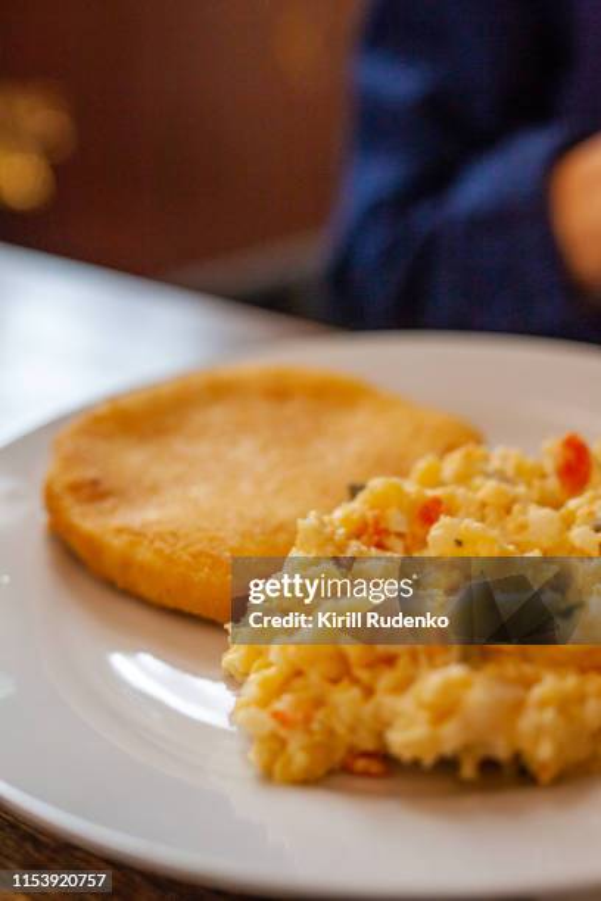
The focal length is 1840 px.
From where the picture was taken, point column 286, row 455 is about 46.0 centimetres away.
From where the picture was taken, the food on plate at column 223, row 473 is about 45.0 centimetres away.
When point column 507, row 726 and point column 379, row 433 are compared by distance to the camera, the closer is point column 507, row 726.
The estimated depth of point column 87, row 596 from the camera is 41.8 centimetres.
